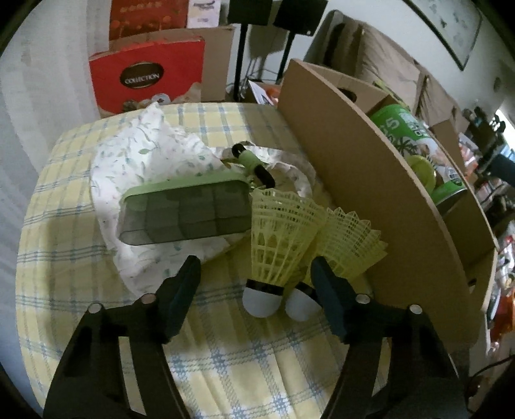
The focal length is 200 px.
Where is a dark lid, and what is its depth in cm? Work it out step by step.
Position in the image: (186, 216)
Opposite edges: (180, 187), (186, 240)
Size in the image = √((186 - 180)² + (240 - 187)²) = 53 px
True size ≈ 3.9 cm
Distance from the camera = focal length × true size / size in the image = 200 × 3.9 / 53 = 14.7 cm
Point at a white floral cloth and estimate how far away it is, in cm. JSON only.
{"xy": [145, 160], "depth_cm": 16.5}
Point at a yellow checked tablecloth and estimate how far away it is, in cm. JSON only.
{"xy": [226, 355], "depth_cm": 10.7}
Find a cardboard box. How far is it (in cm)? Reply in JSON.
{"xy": [353, 180], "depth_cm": 16.6}
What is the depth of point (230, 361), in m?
0.105
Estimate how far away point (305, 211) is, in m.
0.121
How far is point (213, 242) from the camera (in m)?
0.139
